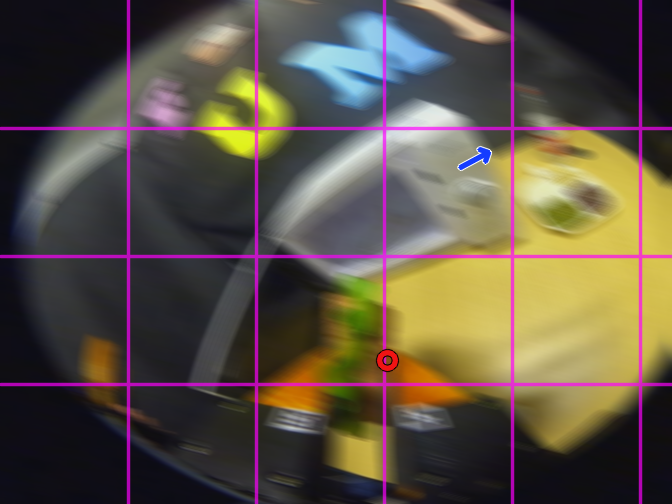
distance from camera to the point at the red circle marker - 11 cm
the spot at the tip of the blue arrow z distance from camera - 46 cm
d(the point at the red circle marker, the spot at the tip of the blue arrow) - 65 cm
